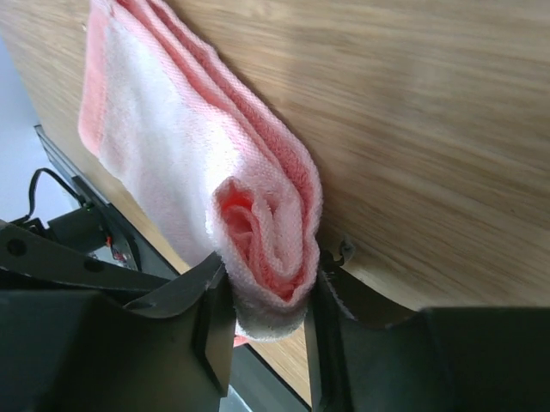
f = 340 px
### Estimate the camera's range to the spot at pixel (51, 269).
14.7 centimeters

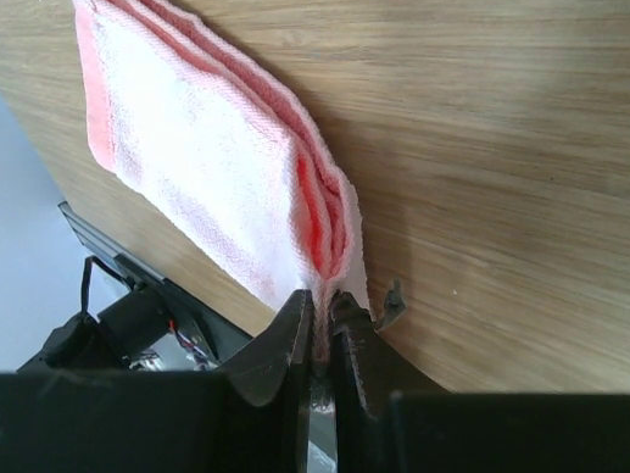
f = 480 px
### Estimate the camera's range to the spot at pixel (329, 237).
16.6 centimeters

